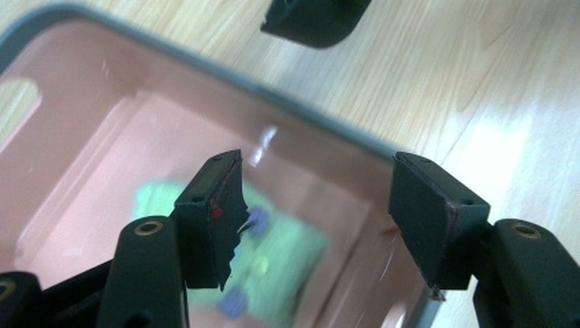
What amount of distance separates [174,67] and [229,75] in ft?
0.16

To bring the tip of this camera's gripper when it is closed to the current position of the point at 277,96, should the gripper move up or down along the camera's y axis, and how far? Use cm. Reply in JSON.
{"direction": "up", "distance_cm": 4.0}

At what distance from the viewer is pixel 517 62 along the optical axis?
0.723 feet

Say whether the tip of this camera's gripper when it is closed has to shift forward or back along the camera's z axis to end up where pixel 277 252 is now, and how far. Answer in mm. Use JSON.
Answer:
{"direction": "forward", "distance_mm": 53}

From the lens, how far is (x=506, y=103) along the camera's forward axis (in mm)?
213

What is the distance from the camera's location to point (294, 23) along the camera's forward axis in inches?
2.90

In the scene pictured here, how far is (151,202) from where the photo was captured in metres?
0.17

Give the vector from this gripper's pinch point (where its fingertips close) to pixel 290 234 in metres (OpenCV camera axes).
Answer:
(-0.009, 0.033, 0.057)

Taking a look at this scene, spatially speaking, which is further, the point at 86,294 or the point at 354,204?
the point at 354,204

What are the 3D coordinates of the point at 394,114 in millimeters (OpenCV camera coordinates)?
(78, -38, 222)

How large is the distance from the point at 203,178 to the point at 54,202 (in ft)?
0.73

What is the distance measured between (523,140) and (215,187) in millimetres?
221

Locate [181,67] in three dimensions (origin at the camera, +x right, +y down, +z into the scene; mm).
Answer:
(-61, -54, 166)

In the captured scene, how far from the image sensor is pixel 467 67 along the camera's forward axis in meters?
0.22

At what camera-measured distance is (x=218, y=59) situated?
0.26m

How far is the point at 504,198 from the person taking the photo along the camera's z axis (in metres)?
0.20

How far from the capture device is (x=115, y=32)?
0.567 ft

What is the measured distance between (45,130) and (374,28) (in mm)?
264

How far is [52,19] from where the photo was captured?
181 mm

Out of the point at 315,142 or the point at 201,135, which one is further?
the point at 201,135

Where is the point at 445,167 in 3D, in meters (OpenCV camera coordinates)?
(0.108, 0.002, 0.206)

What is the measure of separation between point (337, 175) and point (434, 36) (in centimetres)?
14.3

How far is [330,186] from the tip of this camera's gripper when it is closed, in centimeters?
9.7

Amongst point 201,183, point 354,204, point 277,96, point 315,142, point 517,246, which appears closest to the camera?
point 517,246

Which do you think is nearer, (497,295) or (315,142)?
(497,295)

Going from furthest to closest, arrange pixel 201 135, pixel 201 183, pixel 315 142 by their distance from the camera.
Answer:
1. pixel 201 135
2. pixel 315 142
3. pixel 201 183

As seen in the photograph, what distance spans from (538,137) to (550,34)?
8.6 centimetres
